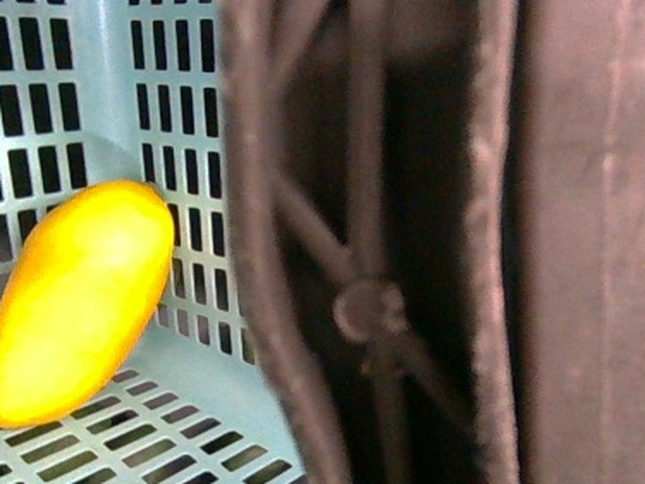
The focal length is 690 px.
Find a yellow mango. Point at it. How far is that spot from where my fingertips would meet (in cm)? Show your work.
Where the fingertips would meet: at (427, 458), depth ≈ 10.2 cm
Yellow mango: at (74, 305), depth ≈ 28.6 cm
Ahead = object depth - fingertip depth = 28.6 - 10.2 = 18.4 cm
Right of the fingertips ≈ -13.1 cm
Down from the fingertips ≈ -2.5 cm
Straight-line distance = √(ahead² + right² + down²) = √(18.4² + (-13.1)² + (-2.5)²) = 22.7 cm
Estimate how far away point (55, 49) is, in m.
0.288
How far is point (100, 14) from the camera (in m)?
0.292
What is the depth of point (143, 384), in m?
0.330
